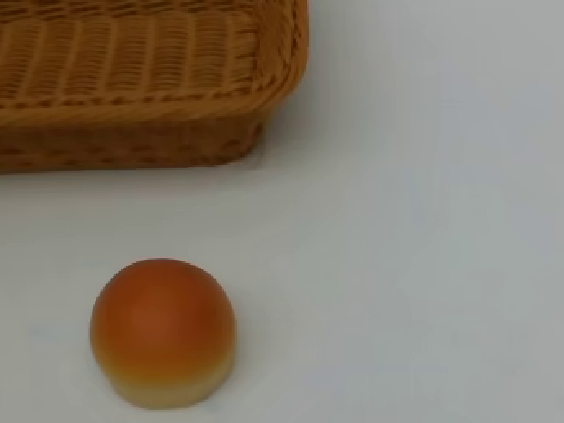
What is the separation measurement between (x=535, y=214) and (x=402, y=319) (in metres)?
0.10

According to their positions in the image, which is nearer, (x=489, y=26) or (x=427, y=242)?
(x=427, y=242)

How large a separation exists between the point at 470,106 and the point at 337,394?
0.678ft

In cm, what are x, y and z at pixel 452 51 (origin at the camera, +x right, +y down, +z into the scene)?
(10.1, -9.5, 60.3)

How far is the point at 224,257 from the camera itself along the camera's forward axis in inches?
19.60

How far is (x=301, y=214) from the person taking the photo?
516 millimetres

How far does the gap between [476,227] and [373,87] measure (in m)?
0.12

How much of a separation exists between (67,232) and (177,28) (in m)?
0.18

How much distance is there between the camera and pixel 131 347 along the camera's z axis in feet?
1.33

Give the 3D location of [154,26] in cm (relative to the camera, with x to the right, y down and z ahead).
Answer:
(-8.2, -11.9, 64.2)

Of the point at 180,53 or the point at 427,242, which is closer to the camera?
the point at 427,242

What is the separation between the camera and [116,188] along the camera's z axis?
0.54 metres

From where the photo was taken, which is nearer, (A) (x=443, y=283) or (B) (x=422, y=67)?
(A) (x=443, y=283)

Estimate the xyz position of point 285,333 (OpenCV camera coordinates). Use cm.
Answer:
(0.2, 5.7, 46.4)

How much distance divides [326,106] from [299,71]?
7.6 centimetres

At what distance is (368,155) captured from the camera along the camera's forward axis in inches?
21.44

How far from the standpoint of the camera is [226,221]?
51.5 centimetres

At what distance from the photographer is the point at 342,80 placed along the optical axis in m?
0.59

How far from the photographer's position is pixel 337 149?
55.0 cm

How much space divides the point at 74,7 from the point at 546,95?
0.30 metres

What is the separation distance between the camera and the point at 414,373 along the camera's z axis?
1.463ft
